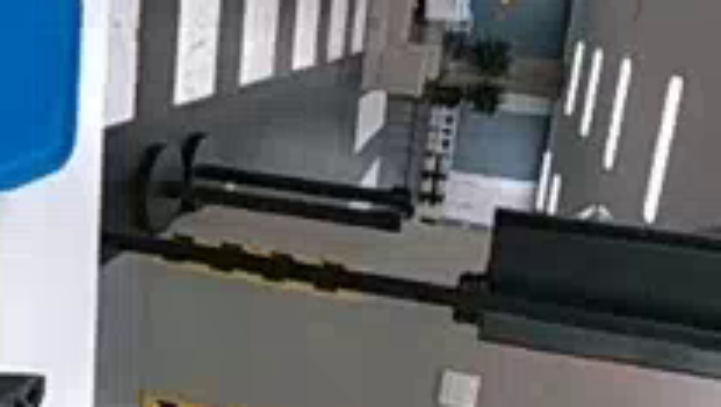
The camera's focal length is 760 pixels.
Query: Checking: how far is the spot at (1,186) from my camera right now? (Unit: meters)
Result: 0.437m
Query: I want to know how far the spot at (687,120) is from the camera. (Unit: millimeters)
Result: 5936mm
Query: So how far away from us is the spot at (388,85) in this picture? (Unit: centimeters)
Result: 707.1cm
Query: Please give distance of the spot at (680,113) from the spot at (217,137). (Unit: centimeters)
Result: 426.5cm
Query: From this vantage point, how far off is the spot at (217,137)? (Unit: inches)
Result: 129.0in
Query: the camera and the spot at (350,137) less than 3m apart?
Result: no
